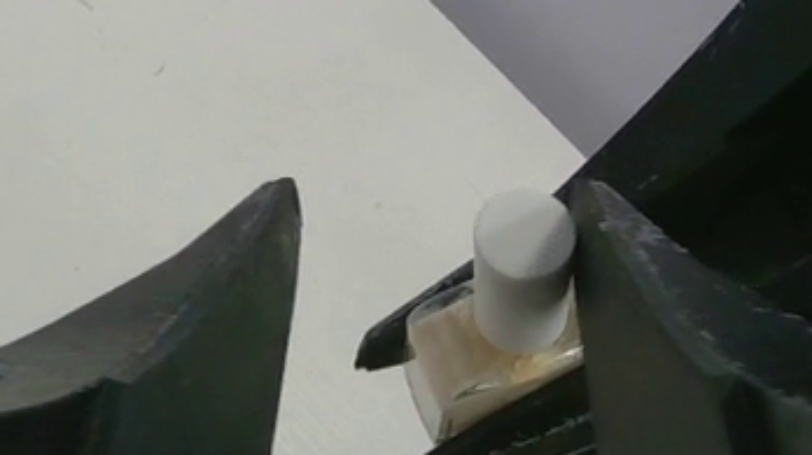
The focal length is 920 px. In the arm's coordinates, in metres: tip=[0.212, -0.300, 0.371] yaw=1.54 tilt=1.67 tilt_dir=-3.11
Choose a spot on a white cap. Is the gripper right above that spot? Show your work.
White cap: pixel (523, 227)
Going straight down, the gripper lands: below the picture
Gap right in the picture ≈ 0.011 m
Gap up in the picture ≈ -0.008 m, after correcting for the viewing angle (in raw pixels, the point is above the landing spot)
Picture right, in the arm's axes = (cos(yaw), sin(yaw)) = (cos(1.54), sin(1.54)) = (0.031, 1.000)
Picture up, in the arm's axes = (-sin(yaw), cos(yaw)) = (-1.000, 0.031)
Move = gap right × picture right + gap up × picture up = 0.011 × (0.031, 1.000) + (-0.008) × (-1.000, 0.031) = (0.008, 0.011) m
New position = tip + move = (0.212, -0.300) + (0.008, 0.011) = (0.220, -0.289) m
Distance to move = √(0.008² + 0.011²) = 0.014 m
Lined up (within 0.02 m)? 0.014 < 0.02, so yes
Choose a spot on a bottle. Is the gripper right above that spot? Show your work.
Bottle: pixel (493, 337)
Going straight down, the gripper lands: below the picture
Gap right in the picture ≈ 0.020 m
Gap up in the picture ≈ -0.010 m, after correcting for the viewing angle (in raw pixels, the point is above the landing spot)
Picture right, in the arm's axes = (cos(yaw), sin(yaw)) = (cos(1.54), sin(1.54)) = (0.031, 1.000)
Picture up, in the arm's axes = (-sin(yaw), cos(yaw)) = (-1.000, 0.031)
Move = gap right × picture right + gap up × picture up = 0.020 × (0.031, 1.000) + (-0.010) × (-1.000, 0.031) = (0.011, 0.020) m
New position = tip + move = (0.212, -0.300) + (0.011, 0.020) = (0.223, -0.280) m
Distance to move = √(0.011² + 0.020²) = 0.023 m
Lined up (within 0.02 m)? 0.023 ≥ 0.02, so no
